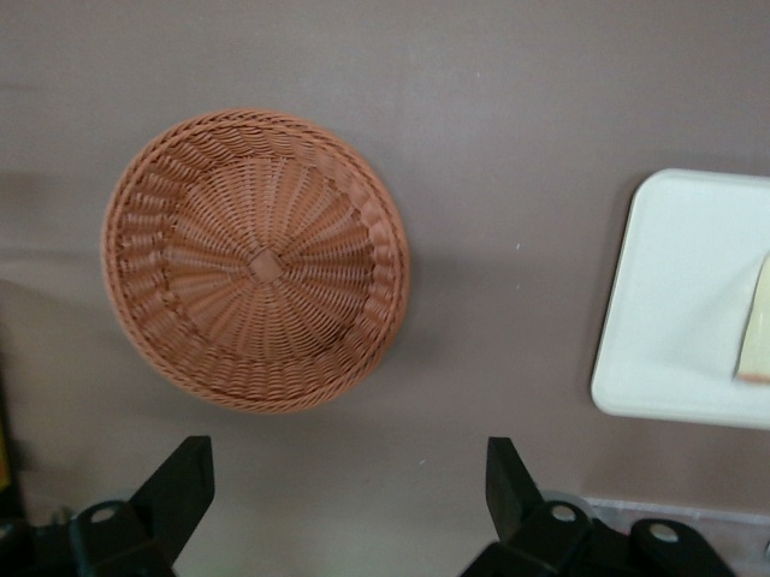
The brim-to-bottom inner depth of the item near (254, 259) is 45 mm.
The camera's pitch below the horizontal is 75 deg.
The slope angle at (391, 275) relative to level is 63 deg.
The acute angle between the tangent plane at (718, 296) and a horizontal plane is 0 deg.
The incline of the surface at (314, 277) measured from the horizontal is 1 deg.
